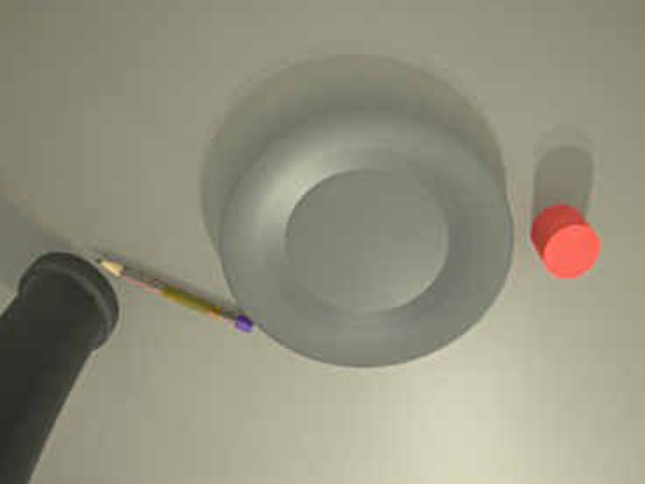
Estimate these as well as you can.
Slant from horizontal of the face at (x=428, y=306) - 22°
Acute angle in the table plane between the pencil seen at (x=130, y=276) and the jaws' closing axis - 27°
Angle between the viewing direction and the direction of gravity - 29°
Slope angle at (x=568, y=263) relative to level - 0°
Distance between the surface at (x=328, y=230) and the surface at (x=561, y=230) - 6 in
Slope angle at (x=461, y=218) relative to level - 22°
